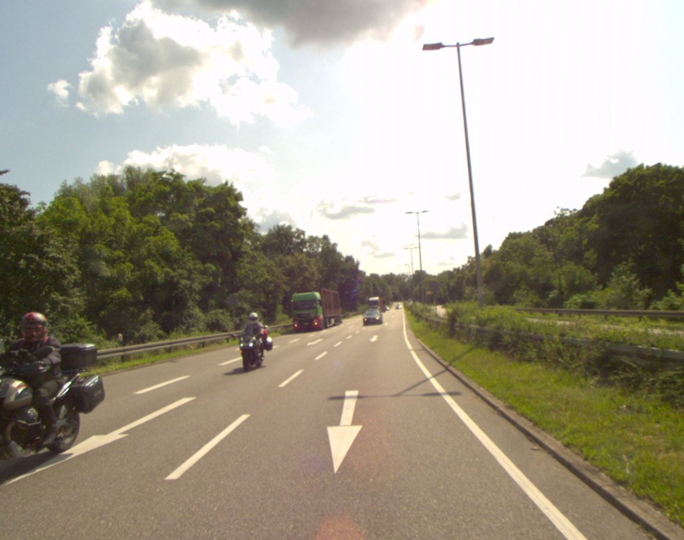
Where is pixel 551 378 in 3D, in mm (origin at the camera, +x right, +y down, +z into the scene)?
(3849, 2020, 8884)

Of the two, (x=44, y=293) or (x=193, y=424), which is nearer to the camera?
(x=193, y=424)

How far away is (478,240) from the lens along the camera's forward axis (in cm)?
1703

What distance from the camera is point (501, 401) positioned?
7566mm

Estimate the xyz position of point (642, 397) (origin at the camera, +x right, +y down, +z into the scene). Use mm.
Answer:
(4025, 1717, 6439)

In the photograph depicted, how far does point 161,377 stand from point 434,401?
387 inches

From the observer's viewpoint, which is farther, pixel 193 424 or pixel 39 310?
pixel 39 310

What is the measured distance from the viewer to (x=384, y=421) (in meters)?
7.30

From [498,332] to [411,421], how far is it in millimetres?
7163

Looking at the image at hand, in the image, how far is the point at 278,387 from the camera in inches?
441

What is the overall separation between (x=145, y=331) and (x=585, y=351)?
25219 mm

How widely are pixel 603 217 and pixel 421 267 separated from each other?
32.8 metres

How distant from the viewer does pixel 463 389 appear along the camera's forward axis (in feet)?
30.9

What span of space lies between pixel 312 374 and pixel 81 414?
804 cm

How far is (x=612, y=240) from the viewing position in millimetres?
58757

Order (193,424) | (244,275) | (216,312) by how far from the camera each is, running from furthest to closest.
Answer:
(244,275) > (216,312) > (193,424)

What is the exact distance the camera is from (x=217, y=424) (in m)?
7.64

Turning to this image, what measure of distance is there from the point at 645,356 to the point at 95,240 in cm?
2852

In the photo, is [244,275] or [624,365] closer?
[624,365]

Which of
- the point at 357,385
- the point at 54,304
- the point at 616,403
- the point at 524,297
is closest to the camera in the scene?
the point at 616,403

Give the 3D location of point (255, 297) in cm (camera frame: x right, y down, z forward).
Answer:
(-888, 295, 5107)

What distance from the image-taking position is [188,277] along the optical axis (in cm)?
3560

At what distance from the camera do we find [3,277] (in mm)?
18753
